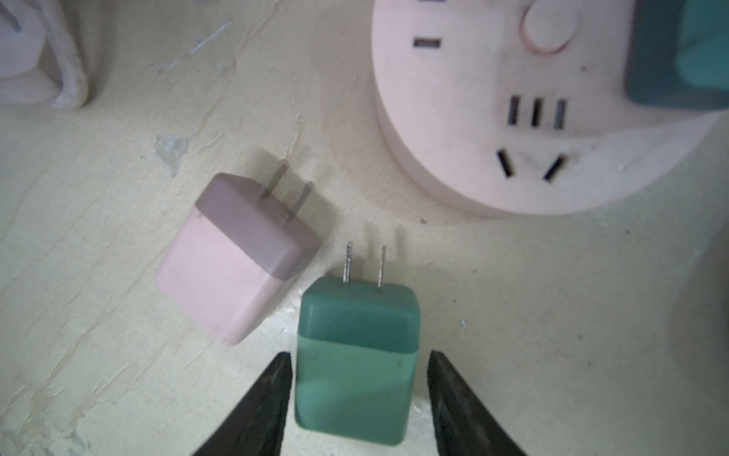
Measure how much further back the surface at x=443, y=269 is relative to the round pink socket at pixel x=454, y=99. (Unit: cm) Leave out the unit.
3.0

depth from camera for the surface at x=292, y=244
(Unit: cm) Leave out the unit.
8.5

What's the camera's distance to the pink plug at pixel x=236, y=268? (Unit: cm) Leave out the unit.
8.7

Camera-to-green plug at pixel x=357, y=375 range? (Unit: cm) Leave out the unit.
8.4

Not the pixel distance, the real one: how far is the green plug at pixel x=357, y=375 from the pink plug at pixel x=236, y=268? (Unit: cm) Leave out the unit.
5.2

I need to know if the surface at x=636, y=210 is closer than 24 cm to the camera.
Yes.

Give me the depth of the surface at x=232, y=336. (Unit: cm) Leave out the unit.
8.9

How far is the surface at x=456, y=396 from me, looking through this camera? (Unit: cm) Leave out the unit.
7.2

